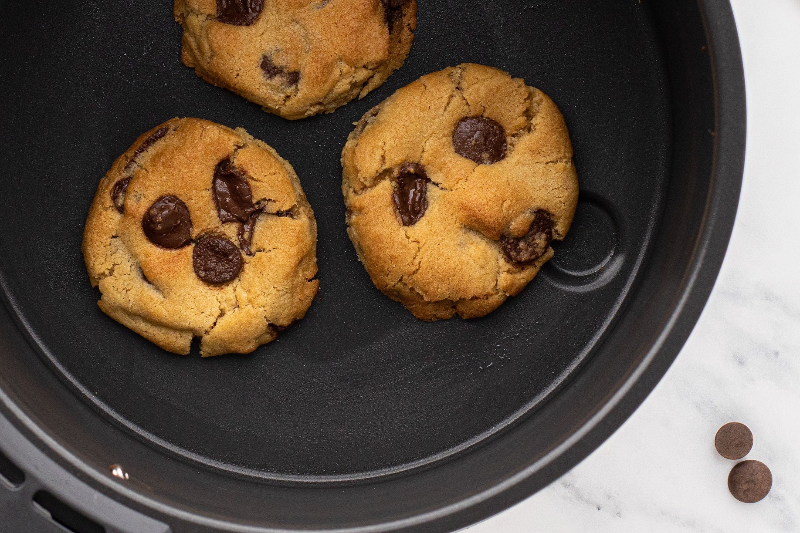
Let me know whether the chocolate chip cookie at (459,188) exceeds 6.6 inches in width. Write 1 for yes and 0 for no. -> 0
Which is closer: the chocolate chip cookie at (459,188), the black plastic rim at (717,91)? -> the black plastic rim
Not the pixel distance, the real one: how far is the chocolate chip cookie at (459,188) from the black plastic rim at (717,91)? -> 3.9 inches
